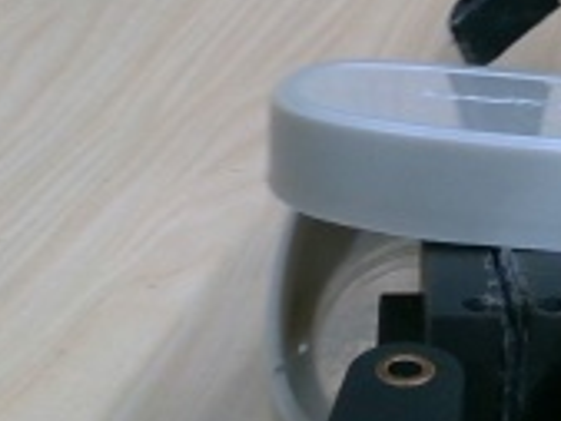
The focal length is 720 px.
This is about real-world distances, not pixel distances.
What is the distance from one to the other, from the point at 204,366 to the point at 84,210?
0.272 feet

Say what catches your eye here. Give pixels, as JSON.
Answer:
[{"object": "lid", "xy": [529, 157]}]

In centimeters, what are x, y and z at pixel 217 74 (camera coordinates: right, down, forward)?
(-2.6, -6.1, 33.5)

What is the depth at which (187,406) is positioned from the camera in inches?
8.83

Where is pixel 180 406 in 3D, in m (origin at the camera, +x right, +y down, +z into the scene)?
(-0.028, 0.058, 0.225)

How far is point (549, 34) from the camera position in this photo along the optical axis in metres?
0.352

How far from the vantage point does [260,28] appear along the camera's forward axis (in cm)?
35.8

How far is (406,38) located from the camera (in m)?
0.351

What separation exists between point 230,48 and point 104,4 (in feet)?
0.236

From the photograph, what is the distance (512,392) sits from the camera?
77 mm

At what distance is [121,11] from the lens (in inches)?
14.57

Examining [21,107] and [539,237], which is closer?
[539,237]

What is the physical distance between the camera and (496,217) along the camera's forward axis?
0.296ft

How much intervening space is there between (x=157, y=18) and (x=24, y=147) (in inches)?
3.91

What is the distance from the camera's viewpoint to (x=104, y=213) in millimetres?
280
